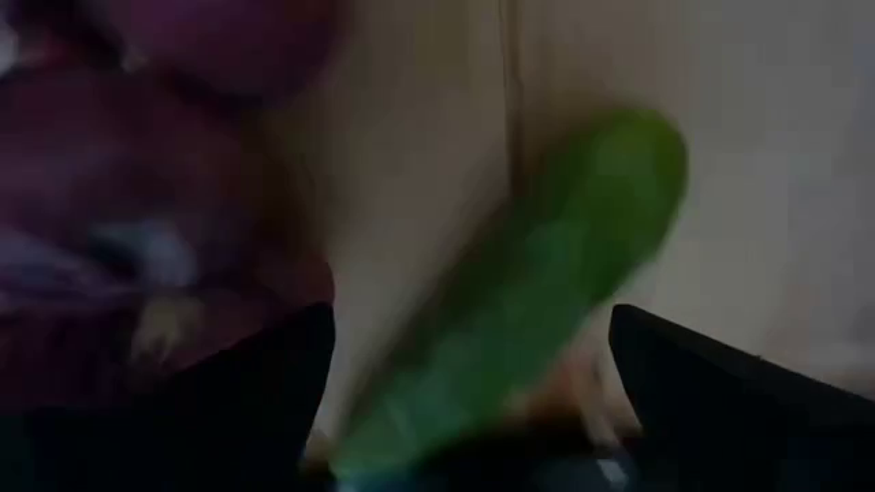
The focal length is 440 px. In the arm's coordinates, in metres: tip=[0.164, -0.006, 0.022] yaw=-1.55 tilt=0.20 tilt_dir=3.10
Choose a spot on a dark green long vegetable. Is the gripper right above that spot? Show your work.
Dark green long vegetable: pixel (579, 233)
Where the gripper would land: (474, 253)
Offset right in the image ≈ 0.028 m
Offset up in the image ≈ 0.013 m
Image right, in the arm's axes = (cos(yaw), sin(yaw)) = (cos(-1.55), sin(-1.55)) = (0.021, -1.000)
Image up, in the arm's axes = (-sin(yaw), cos(yaw)) = (1.000, 0.021)
Move = offset right × image right + offset up × image up = 0.028 × (0.021, -1.000) + 0.013 × (1.000, 0.021) = (0.014, -0.028) m
Target = tip + move = (0.164, -0.006) + (0.014, -0.028) = (0.178, -0.034) m
Distance to move = √(0.014² + (-0.028)²) = 0.031 m
Lined up (within 0.02 m)? 0.031 ≥ 0.02, so no
